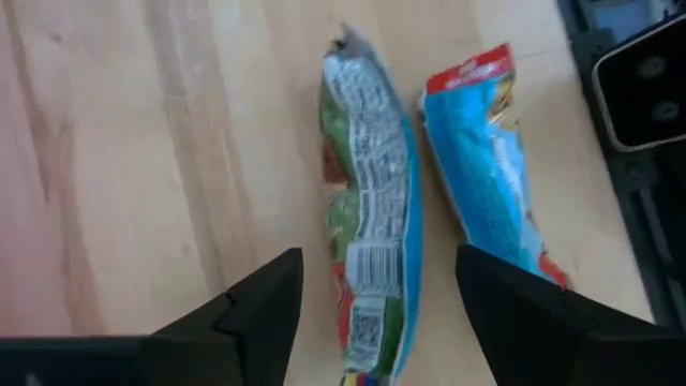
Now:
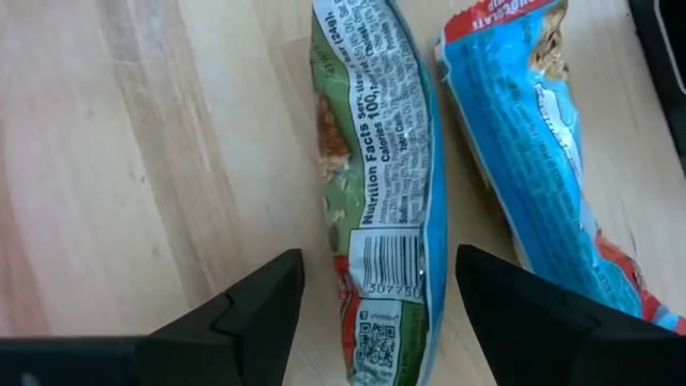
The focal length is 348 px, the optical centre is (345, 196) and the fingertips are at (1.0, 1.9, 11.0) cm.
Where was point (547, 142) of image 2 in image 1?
[497, 179]
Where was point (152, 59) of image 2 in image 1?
[194, 95]
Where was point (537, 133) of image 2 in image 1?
[490, 172]
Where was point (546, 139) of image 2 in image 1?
[496, 177]
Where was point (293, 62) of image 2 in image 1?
[304, 103]
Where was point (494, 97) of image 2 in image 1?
[459, 142]
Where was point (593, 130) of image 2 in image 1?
[546, 170]
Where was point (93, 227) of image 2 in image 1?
[138, 227]
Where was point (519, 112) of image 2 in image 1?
[477, 155]
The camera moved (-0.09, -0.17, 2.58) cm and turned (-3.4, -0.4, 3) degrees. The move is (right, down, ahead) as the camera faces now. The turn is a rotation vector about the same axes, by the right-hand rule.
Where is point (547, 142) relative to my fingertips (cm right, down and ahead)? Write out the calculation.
In image 1: (497, 179)
Lens distortion: small
Corrected for the turn = (497, 179) rotated by (3.4, 0.4, -3) degrees = (499, 150)
Shift in x = 499 - 547 = -48 px
Pixels from centre = 499 - 345 = 154 px
Depth = (focal length * move right - pixels from centre * move ahead) / shift = (348 * (-0.09) - 154 * 2.58) / (-48) = (-31.32 - 397.32) / (-48) = -428.64 / (-48) = 8.9 cm
Right of the camera = (x - centre x) * depth / focal length = (547 - 345) * 8.9 / 348 = 5.2 cm
Down from the camera = (y - centre y) * depth / focal length = (142 - 196) * 8.9 / 348 = -1.4 cm
From the fingertips = (right, down, depth) - fingertips = (5.2, -1.4, 8.9) - (1.0, 1.9, 11.0) = (4.2, -3.3, -2.1) cm
Between the fingers? no
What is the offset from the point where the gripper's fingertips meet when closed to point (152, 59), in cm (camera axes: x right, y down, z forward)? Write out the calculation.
In image 1: (194, 95)
Lens distortion: small
Corrected for the turn = (194, 95) rotated by (3.4, 0.4, -3) degrees = (188, 81)
Shift in x = 188 - 152 = 36 px
Pixels from centre = 188 - 345 = -157 px
Depth = (focal length * move right - pixels from centre * move ahead) / shift = (348 * (-0.09) - (-157) * 2.58) / 36 = (-31.32 - (-405.06)) / 36 = 373.74 / 36 = 10.4 cm
Right of the camera = (x - centre x) * depth / focal length = (152 - 345) * 10.4 / 348 = -5.8 cm
Down from the camera = (y - centre y) * depth / focal length = (59 - 196) * 10.4 / 348 = -4.1 cm
From the fingertips = (right, down, depth) - fingertips = (-5.8, -4.1, 10.4) - (1.0, 1.9, 11.0) = (-6.8, -6.0, -0.6) cm
Between the fingers? no
